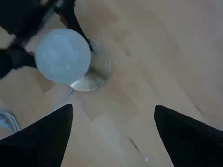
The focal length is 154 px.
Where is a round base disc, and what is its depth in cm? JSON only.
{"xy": [97, 75], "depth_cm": 29.4}
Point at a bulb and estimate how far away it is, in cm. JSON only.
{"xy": [62, 56], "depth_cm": 15.7}
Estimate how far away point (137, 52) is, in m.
0.299
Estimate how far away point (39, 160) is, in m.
0.062
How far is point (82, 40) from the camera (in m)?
0.164
